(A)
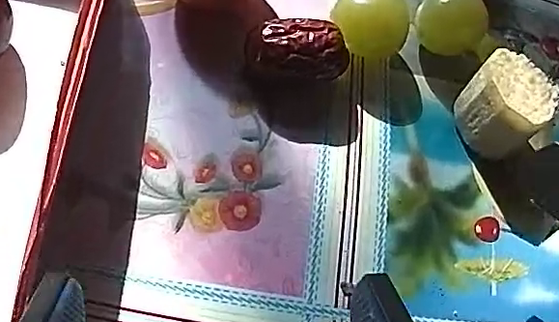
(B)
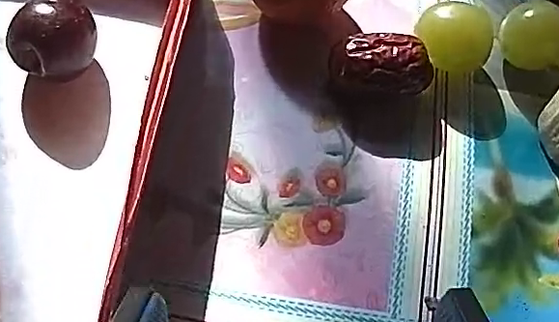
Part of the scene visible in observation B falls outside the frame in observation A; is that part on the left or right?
Left.

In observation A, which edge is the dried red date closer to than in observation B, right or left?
Left.

